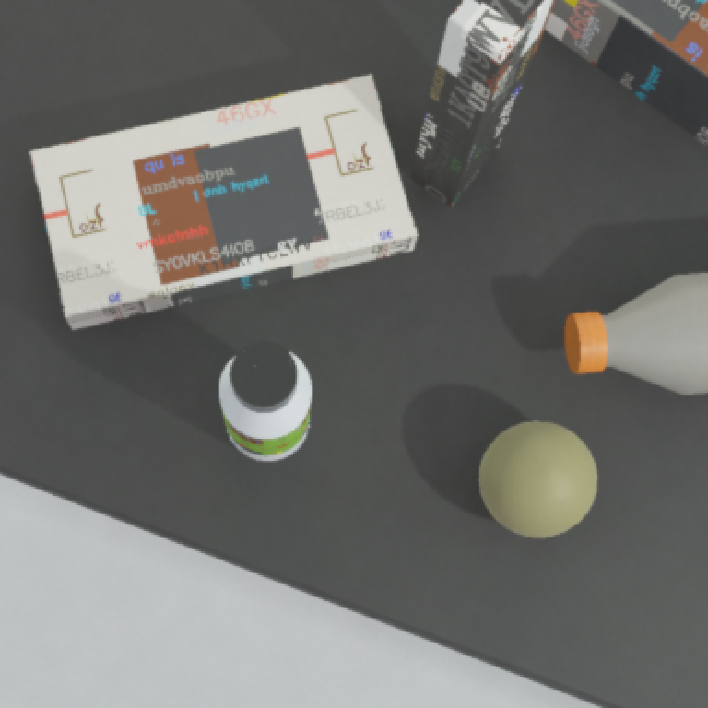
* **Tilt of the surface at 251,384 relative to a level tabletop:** 0°
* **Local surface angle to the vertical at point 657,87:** 0°
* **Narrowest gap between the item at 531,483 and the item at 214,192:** 112 mm
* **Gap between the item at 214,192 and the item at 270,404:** 50 mm
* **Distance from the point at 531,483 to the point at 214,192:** 222 mm
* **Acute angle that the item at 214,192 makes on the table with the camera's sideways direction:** 15°
